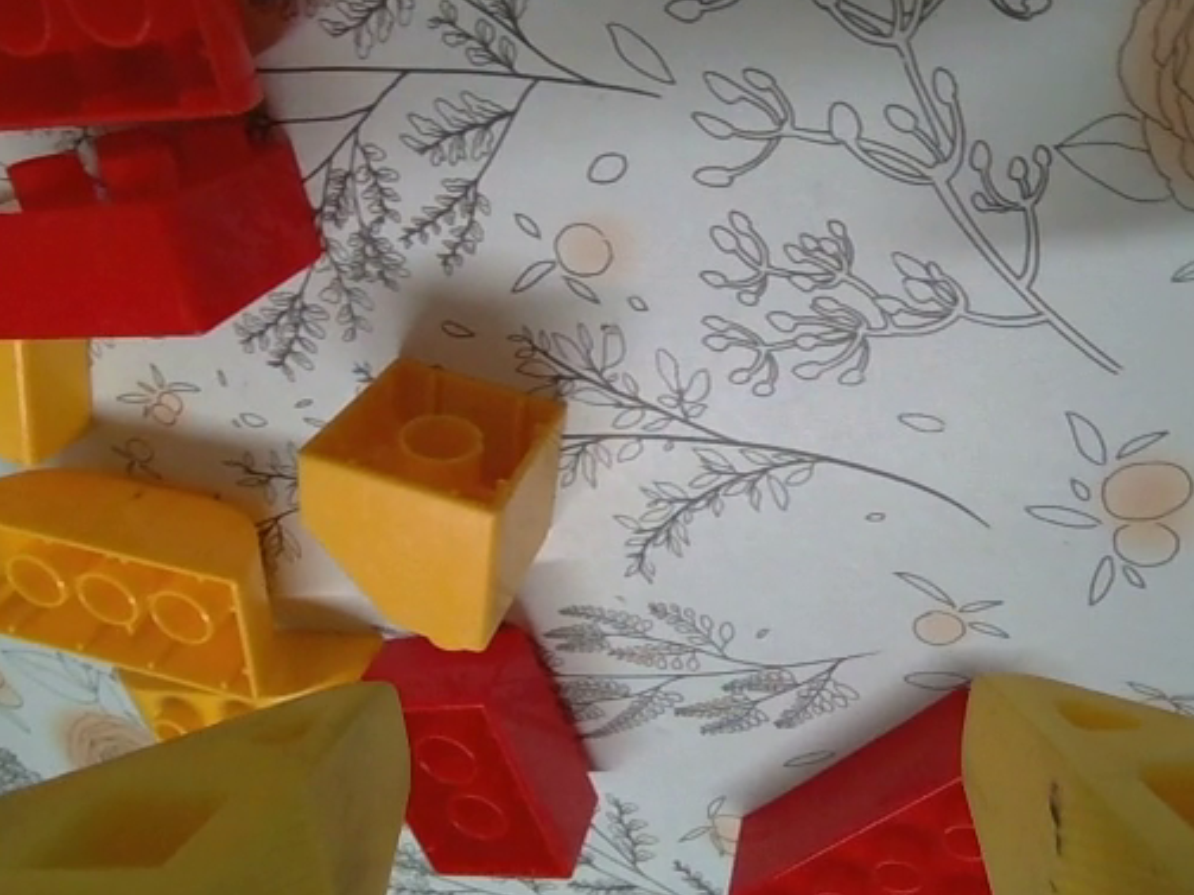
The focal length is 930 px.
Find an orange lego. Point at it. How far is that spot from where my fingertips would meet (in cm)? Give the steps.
Where the fingertips would meet: pixel (685, 720), depth: about 9.3 cm
Orange lego: pixel (426, 485), depth: about 13.3 cm
Ahead = object depth - fingertip depth = 13.3 - 9.3 = 4.0 cm
Right of the fingertips: about -3.7 cm
Down from the fingertips: about -1.9 cm
Straight-line distance = sqrt(ahead^2 + right^2 + down^2) = sqrt(4.0^2 + (-3.7)^2 + (-1.9)^2) = 5.8 cm
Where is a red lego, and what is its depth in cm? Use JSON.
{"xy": [865, 853], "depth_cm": 16.5}
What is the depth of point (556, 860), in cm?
17.9
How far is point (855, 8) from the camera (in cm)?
11.9
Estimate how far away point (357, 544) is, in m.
0.14
